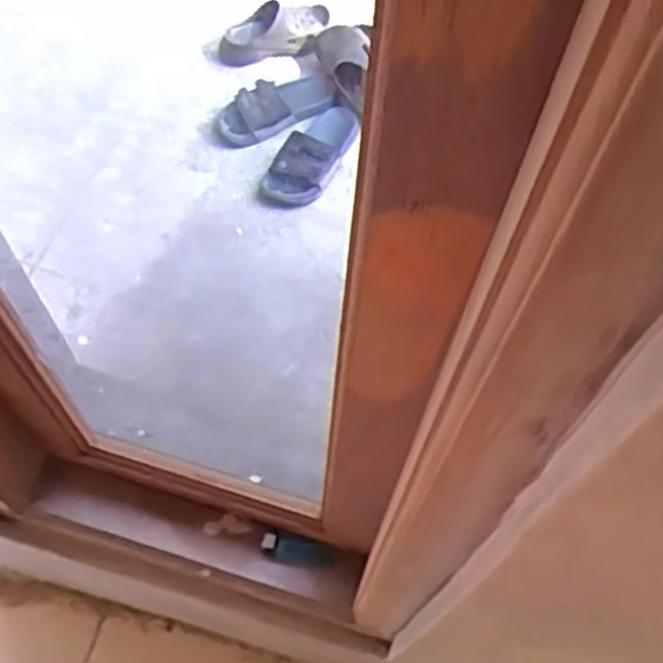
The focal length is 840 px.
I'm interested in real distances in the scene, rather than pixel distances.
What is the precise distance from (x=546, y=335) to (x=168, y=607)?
4.055ft

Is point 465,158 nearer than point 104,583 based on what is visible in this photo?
Yes

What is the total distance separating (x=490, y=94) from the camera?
0.856ft

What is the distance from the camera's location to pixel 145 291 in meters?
1.505

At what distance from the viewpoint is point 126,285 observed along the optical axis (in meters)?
1.542

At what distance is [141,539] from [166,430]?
1.504 ft

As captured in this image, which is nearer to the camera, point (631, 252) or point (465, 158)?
point (631, 252)

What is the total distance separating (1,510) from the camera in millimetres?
971

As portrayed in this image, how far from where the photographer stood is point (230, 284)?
60.09 inches

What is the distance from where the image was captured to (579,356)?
0.246m

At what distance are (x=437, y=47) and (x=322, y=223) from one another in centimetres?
127.4

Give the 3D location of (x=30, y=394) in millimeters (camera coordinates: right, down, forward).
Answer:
(-276, 57, 796)

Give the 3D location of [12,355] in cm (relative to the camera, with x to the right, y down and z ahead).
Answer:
(-26.1, 1.9, 70.9)

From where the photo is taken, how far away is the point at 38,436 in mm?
902

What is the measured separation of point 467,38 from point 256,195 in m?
1.367

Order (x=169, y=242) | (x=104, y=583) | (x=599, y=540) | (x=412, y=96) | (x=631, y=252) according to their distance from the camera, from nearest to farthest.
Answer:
1. (x=631, y=252)
2. (x=412, y=96)
3. (x=599, y=540)
4. (x=104, y=583)
5. (x=169, y=242)

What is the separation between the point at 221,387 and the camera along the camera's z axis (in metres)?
1.430

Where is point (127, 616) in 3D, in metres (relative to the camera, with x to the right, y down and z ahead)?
(-0.318, 0.444, 1.371)

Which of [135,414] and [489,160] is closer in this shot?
[489,160]

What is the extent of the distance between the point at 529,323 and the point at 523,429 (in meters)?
0.082

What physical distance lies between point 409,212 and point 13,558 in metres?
1.238

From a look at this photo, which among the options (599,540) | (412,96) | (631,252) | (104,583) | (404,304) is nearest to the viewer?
(631,252)

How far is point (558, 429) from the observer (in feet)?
0.973
